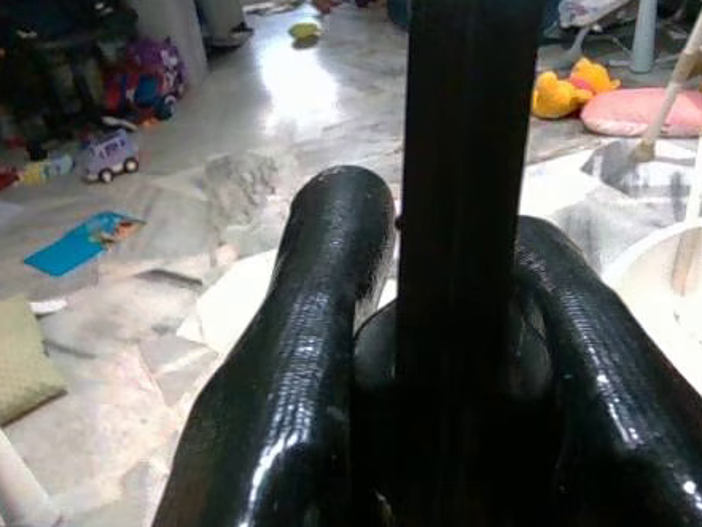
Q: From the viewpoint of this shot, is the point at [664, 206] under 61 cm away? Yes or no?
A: no
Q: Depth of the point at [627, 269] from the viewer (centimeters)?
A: 109.3 cm
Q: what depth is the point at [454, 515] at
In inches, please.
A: 2.7 in
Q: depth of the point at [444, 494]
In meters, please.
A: 0.068 m
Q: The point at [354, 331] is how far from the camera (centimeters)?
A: 7.0 cm
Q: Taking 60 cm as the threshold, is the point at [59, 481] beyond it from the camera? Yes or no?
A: yes
